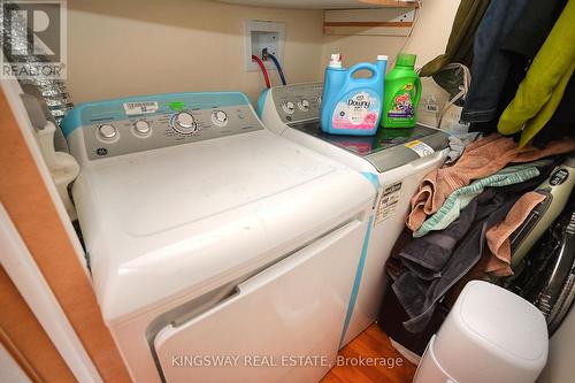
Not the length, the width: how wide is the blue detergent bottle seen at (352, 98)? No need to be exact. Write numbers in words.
Two hundred sixteen millimetres.
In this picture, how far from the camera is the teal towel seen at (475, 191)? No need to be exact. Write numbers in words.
One thousand one hundred eighteen millimetres.
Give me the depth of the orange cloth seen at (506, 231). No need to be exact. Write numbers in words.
One thousand fifty-three millimetres.
